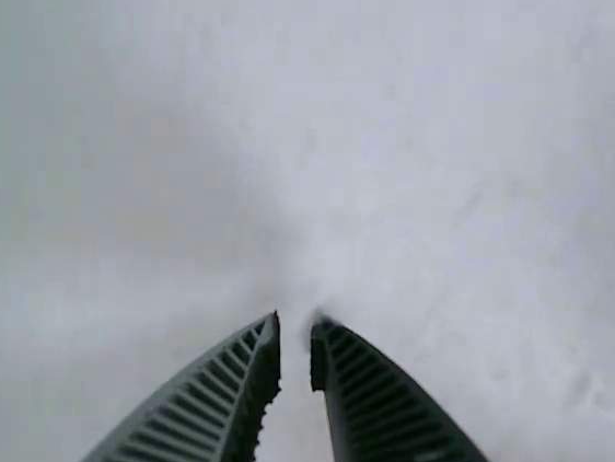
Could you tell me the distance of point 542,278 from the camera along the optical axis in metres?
0.149

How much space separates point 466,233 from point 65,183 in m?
0.117

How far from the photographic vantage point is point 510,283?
0.149 meters

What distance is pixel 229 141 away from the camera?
0.464 ft

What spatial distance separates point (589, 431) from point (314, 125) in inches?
5.09

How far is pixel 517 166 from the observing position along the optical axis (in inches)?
5.70

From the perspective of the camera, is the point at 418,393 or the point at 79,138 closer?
the point at 418,393

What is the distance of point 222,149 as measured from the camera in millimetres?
142

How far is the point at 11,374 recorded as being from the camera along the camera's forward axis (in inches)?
5.84

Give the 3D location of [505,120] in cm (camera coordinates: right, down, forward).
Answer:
(5.7, -3.2, 14.3)

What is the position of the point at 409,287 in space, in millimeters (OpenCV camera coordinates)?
(31, 17, 149)

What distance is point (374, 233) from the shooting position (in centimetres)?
14.6

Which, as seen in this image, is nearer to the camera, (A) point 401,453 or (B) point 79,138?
(A) point 401,453

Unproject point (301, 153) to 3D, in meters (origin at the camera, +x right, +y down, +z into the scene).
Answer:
(-0.002, -0.022, 0.143)

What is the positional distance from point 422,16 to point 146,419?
0.401 feet

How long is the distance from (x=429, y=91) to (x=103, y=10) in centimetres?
9.2

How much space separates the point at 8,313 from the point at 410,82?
135 millimetres

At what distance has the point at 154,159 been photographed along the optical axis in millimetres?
141

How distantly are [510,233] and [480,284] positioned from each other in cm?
1.7

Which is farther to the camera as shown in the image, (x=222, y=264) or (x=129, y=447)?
(x=222, y=264)

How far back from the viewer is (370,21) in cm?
13.8
